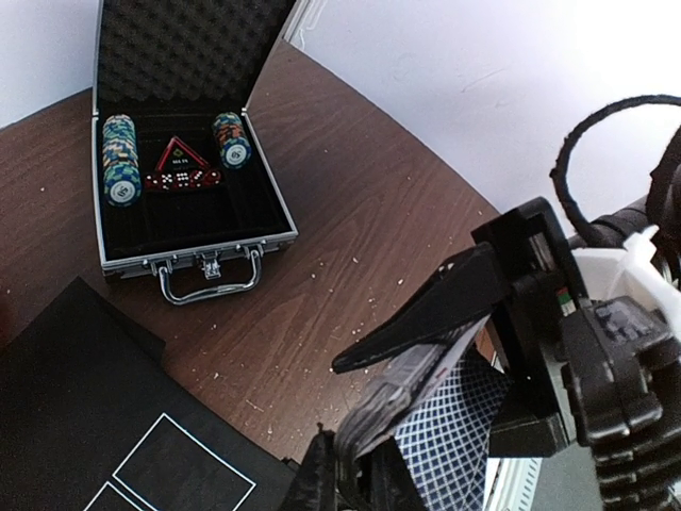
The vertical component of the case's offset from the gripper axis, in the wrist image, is 15.7 cm up.
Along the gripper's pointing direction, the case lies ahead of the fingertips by 33.3 cm.
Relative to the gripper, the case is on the left.
